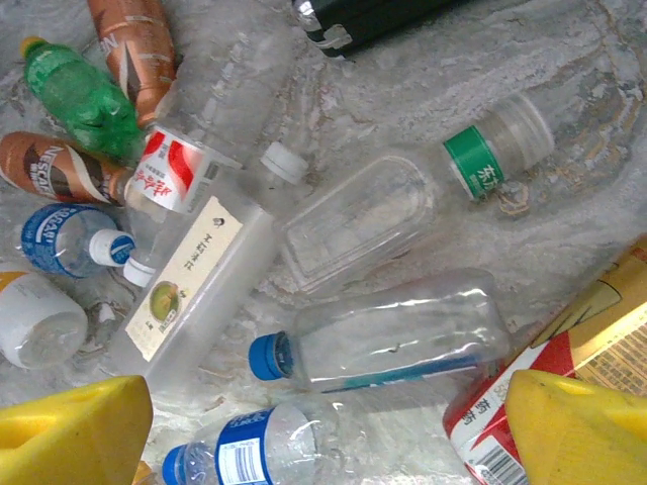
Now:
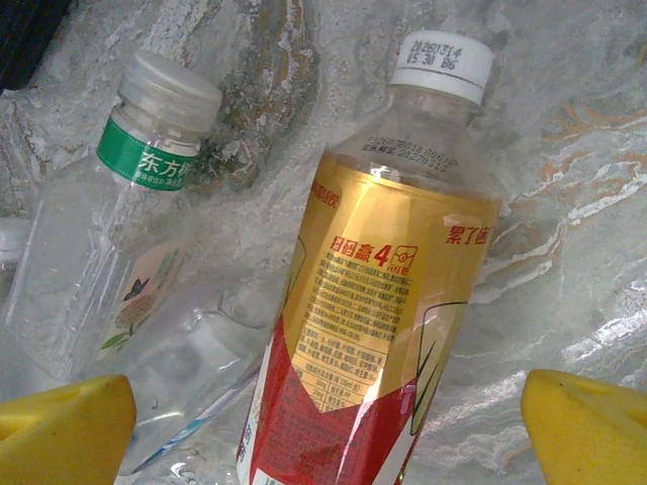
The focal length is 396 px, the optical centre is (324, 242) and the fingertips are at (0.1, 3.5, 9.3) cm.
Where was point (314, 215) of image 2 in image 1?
[638, 272]
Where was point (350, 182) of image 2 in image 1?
out of view
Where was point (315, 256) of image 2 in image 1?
[640, 303]
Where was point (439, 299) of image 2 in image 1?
out of view
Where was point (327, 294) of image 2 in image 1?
[640, 335]
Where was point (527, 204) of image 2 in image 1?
out of view
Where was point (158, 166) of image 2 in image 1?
[488, 178]
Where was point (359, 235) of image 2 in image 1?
out of view
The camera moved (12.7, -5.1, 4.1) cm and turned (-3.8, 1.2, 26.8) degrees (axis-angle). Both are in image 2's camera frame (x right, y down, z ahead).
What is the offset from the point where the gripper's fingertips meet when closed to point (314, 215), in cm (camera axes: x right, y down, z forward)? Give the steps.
Match in image 1: (638, 272)
Lens distortion: small
With the camera's turn undone = (638, 272) rotated by (3.8, -1.2, -26.8) degrees = (602, 105)
Shift in x = 602 - 314 = 288 px
Pixels from centre = 602 - 324 = 278 px
Depth = (focal length * move right - pixels from centre * move ahead) / shift = (396 * 12.7 - 278 * 4.1) / 288 = (5029.2 - 1139.8) / 288 = 3889.4 / 288 = 13.5 cm
Right of the camera = (x - centre x) * depth / focal length = (314 - 324) * 13.5 / 396 = -0.3 cm
Down from the camera = (y - centre y) * depth / focal length = (215 - 242) * 13.5 / 396 = -0.9 cm
From the fingertips = (right, down, depth) - fingertips = (-0.3, -0.9, 13.5) - (0.1, 3.5, 9.3) = (-0.4, -4.4, 4.2) cm
If I closed now, would that point be between the fingertips? no
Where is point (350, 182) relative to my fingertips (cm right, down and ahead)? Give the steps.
Match in image 1: out of view, so can't triangulate
Depth by eye ~ 11.9 cm
Right of the camera = (x - centre x) * depth / focal length = (350 - 324) * 11.9 / 396 = 0.8 cm
Down from the camera = (y - centre y) * depth / focal length = (182 - 242) * 11.9 / 396 = -1.8 cm
From the fingertips = (right, down, depth) - fingertips = (0.8, -1.8, 11.9) - (0.1, 3.5, 9.3) = (0.7, -5.3, 2.6) cm
If I closed now, would that point be between the fingertips? no
